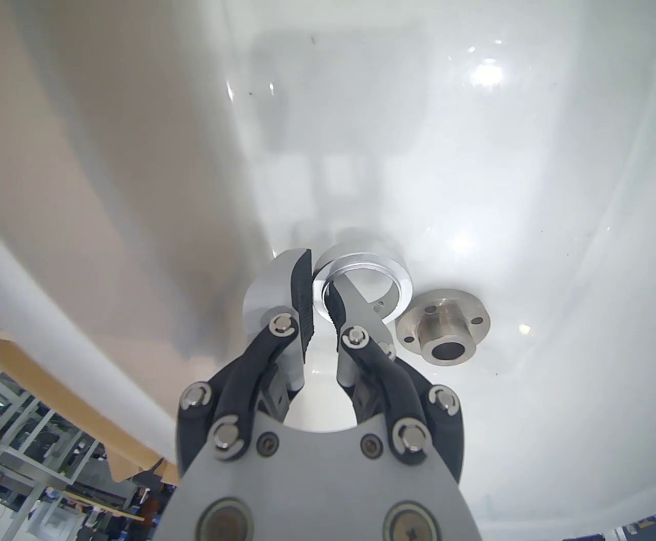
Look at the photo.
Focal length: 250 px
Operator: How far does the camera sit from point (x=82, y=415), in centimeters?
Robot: Roughly 24.1 centimeters.
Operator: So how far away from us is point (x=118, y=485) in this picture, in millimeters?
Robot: It's 2610 millimeters away.
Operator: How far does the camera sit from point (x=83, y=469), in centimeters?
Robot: Around 270.7 centimeters.
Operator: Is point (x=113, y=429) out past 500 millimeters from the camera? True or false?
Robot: false
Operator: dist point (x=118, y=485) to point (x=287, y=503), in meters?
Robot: That's roughly 4.269 meters.
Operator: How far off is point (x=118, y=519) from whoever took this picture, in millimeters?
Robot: About 2629 millimeters.
